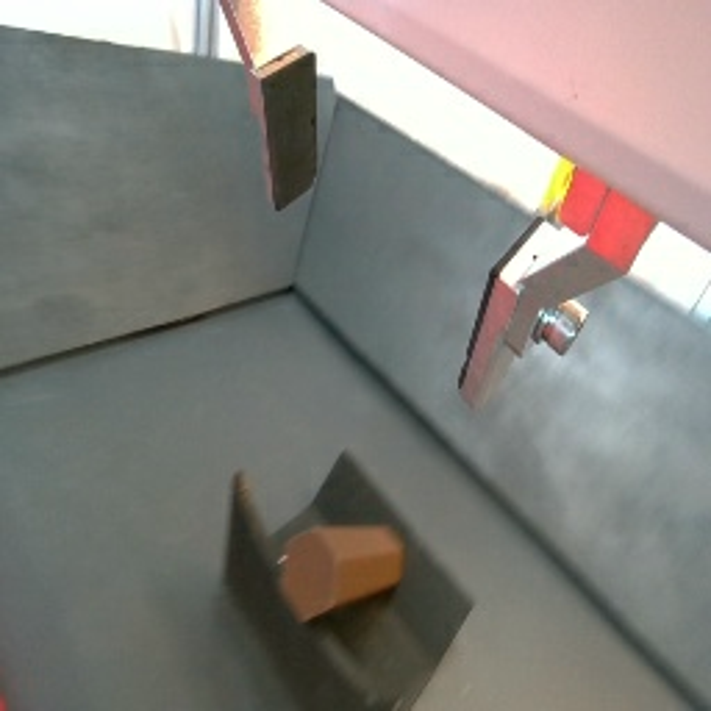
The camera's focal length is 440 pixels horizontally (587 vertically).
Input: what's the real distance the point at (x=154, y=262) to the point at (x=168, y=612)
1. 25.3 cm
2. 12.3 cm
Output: 1
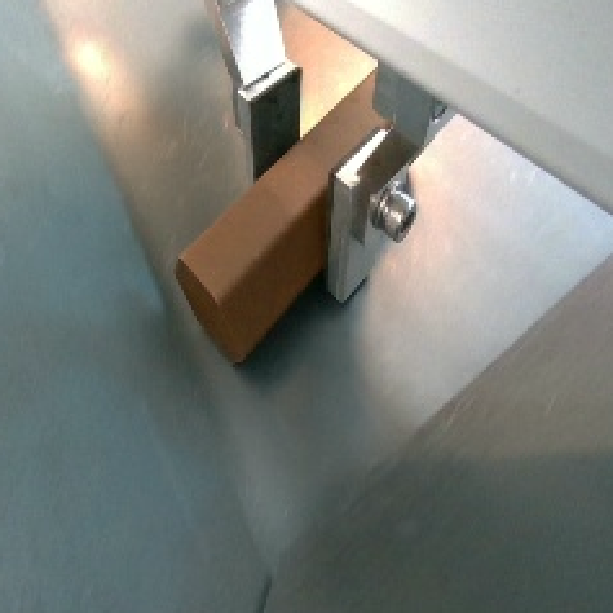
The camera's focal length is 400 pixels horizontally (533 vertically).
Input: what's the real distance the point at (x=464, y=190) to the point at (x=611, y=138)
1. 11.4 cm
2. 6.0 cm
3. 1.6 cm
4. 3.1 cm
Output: 1
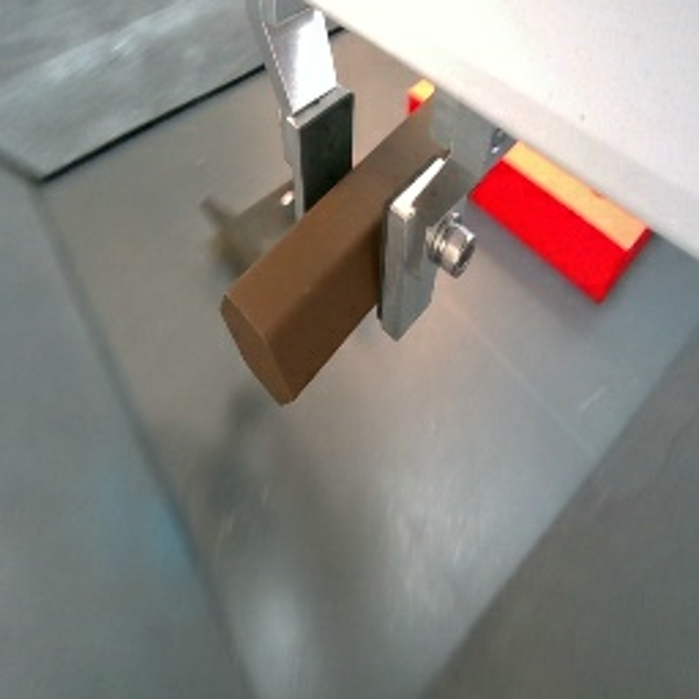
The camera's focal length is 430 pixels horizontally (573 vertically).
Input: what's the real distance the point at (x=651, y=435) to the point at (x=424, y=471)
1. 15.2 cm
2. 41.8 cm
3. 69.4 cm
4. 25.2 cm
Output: 1
